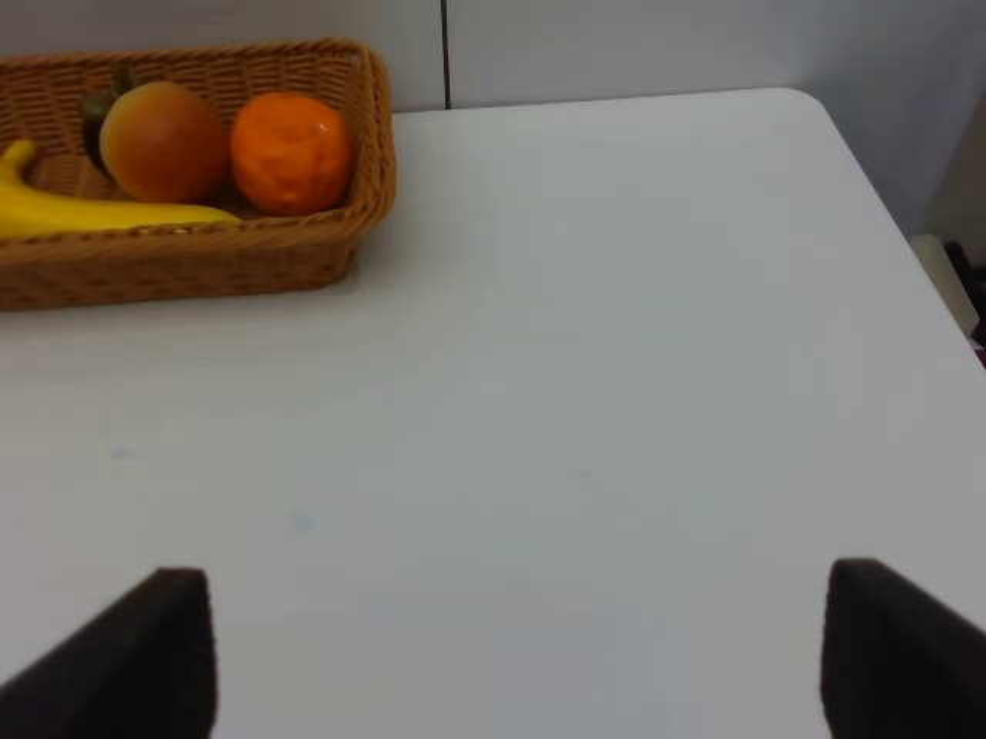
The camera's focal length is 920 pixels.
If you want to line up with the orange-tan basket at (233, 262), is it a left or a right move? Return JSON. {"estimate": "left"}
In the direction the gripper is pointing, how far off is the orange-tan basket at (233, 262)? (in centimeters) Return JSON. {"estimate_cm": 36.4}
